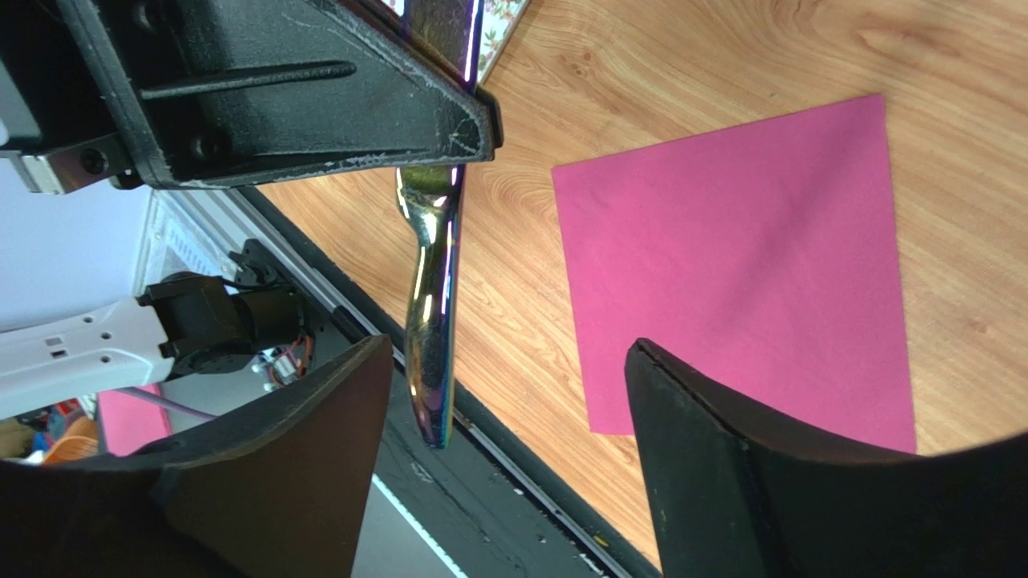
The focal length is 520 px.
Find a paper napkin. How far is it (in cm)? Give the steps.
Position in the image: (736, 265)
Opposite edges: (571, 303), (899, 272)
Span in pixels = sqrt((899 - 571)**2 + (303 - 272)**2) = 329 px
Real span ~ 20.0 cm
Depth = focal length * real span / span in pixels = 520 * 20.0 / 329 = 31.6 cm
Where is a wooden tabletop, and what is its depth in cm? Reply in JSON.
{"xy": [676, 72], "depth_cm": 32.8}
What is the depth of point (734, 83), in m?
0.311
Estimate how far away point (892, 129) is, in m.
0.275
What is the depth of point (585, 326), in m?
0.388
